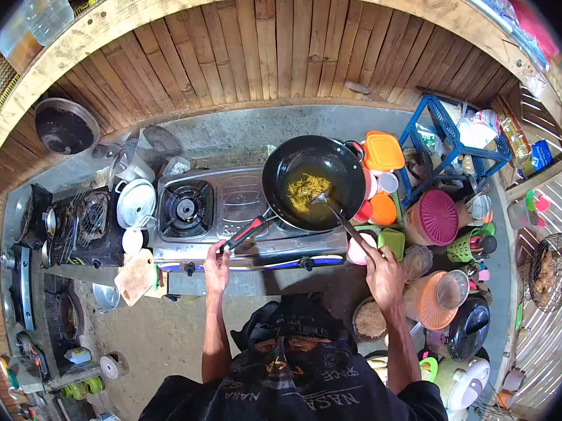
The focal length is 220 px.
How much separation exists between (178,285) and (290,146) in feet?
2.211

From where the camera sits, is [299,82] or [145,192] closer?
[299,82]

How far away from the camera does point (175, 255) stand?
0.678 m

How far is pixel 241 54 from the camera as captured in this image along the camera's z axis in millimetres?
459

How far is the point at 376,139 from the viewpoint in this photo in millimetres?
732

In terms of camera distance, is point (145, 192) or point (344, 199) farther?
point (145, 192)

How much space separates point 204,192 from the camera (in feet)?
2.417

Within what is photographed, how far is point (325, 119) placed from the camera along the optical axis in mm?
741

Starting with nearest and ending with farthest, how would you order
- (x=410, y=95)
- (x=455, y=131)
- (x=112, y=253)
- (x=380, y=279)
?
(x=380, y=279), (x=455, y=131), (x=410, y=95), (x=112, y=253)

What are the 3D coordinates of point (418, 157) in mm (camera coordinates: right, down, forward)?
(669, -263, 868)

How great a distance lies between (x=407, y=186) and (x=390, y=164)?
0.574ft

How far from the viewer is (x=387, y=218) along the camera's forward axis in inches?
29.87

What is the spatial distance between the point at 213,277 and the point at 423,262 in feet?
2.520

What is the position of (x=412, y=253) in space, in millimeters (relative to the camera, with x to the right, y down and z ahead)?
(518, 164, 723)

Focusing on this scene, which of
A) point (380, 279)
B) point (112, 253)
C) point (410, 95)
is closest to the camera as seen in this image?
point (380, 279)

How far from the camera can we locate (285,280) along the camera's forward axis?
2.528ft

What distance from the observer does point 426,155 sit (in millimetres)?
658

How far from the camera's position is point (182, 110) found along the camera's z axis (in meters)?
0.626

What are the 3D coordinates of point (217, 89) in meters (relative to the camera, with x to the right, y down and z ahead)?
(-0.192, -0.379, 0.574)

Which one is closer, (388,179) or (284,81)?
(284,81)

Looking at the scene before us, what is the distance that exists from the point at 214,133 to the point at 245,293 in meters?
0.621

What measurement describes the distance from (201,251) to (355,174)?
0.571 meters

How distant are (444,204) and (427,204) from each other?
101 mm
